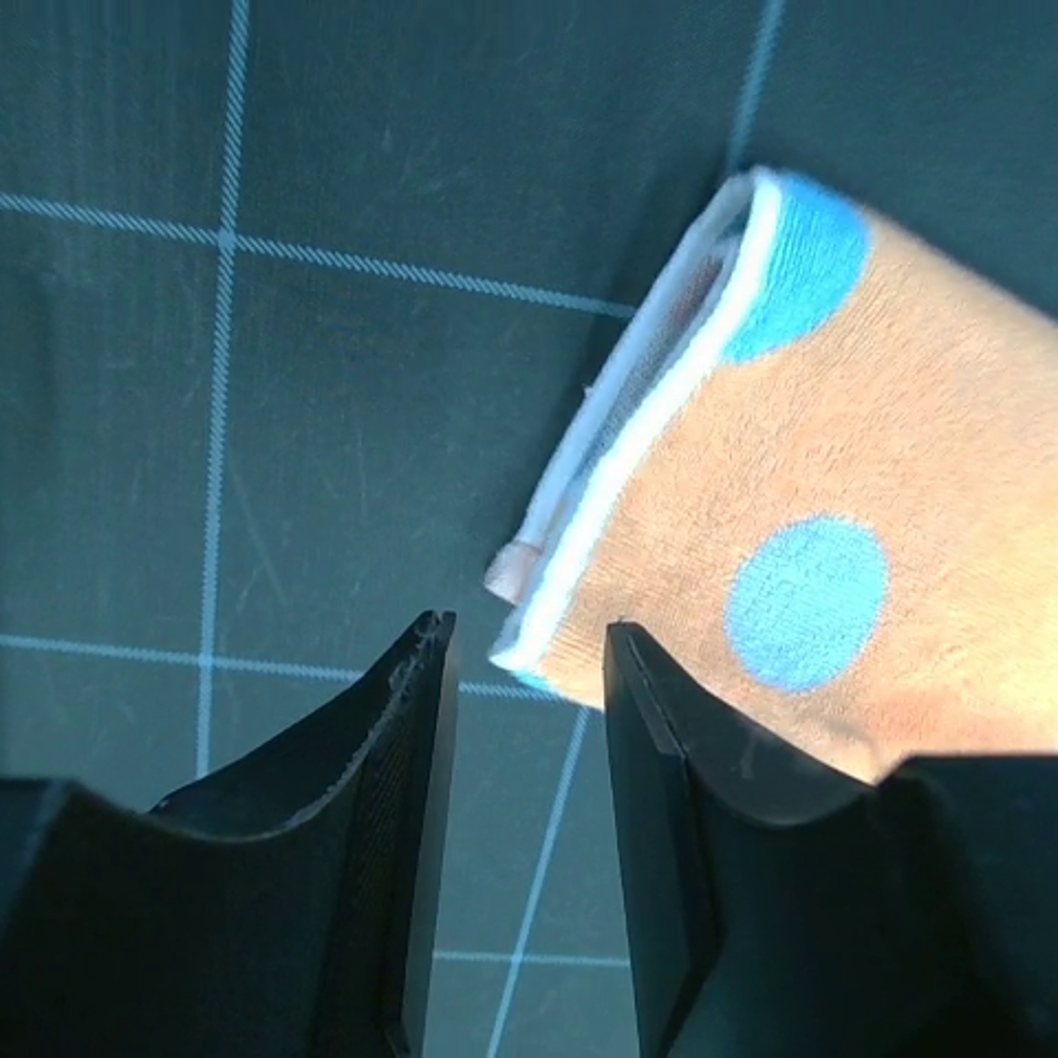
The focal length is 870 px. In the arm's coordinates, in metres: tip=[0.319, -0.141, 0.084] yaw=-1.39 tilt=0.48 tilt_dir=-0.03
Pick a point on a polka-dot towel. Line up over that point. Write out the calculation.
Polka-dot towel: at (895, 512)
Going straight down, the gripper lands at: (499, 491)
Error right in the picture ≈ 0.095 m
Error up in the picture ≈ -0.003 m
Picture right, in the arm's axes = (cos(yaw), sin(yaw)) = (cos(-1.39), sin(-1.39)) = (0.180, -0.984)
Picture up, in the arm's axes = (-sin(yaw), cos(yaw)) = (0.984, 0.180)
Move = error right × picture right + error up × picture up = 0.095 × (0.180, -0.984) + (-0.003) × (0.984, 0.180) = (0.014, -0.094) m
New position = tip + move = (0.319, -0.141) + (0.014, -0.094) = (0.333, -0.235) m
Distance to move = √(0.014² + (-0.094)²) = 0.095 m
Lined up already (within 0.02 m)? 0.095 ≥ 0.02, so no
